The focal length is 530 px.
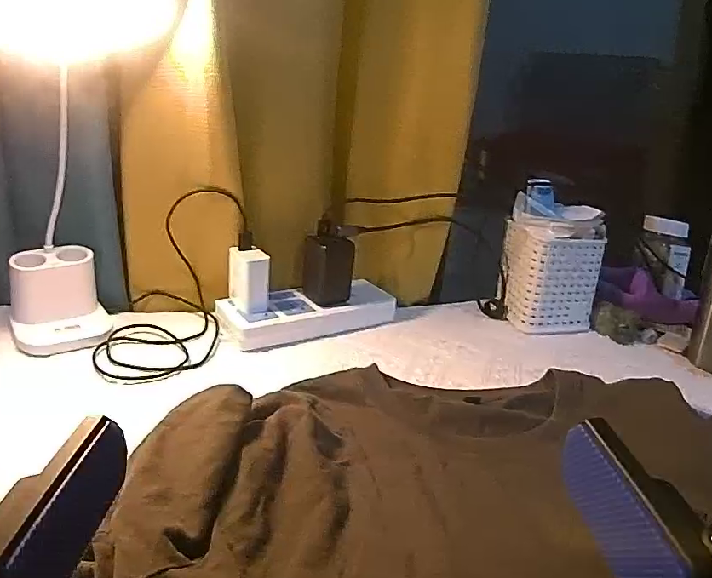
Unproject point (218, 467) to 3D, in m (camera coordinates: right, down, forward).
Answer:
(-0.080, 0.106, 0.289)

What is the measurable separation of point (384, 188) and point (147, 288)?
0.921 feet

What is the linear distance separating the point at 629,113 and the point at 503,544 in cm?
84.5

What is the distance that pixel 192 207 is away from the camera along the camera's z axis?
49.6cm

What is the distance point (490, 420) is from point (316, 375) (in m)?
0.159

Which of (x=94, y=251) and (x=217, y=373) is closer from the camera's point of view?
(x=217, y=373)

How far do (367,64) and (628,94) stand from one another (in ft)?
1.996

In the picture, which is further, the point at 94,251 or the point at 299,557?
the point at 94,251

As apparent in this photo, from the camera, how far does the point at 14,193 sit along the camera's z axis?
0.439 metres

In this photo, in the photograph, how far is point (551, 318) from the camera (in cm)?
57.1

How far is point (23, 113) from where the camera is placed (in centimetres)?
40.1

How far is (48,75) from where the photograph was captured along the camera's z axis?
0.388m

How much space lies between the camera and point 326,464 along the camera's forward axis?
0.328 metres

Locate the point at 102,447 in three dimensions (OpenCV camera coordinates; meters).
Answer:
(-0.050, 0.031, 0.091)

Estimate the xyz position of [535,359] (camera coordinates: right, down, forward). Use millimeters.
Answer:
(186, 74, 519)

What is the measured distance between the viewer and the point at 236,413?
324 millimetres

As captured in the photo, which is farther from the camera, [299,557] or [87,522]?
[299,557]

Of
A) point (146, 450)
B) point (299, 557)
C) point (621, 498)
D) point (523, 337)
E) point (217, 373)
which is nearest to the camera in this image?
point (621, 498)

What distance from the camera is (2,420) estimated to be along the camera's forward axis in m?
0.327

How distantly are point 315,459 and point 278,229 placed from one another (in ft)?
0.926

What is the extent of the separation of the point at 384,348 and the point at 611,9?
0.777 metres

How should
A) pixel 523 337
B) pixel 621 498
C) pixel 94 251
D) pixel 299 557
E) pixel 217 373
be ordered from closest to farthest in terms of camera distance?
1. pixel 621 498
2. pixel 299 557
3. pixel 217 373
4. pixel 94 251
5. pixel 523 337

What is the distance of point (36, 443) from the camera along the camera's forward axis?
1.032 feet
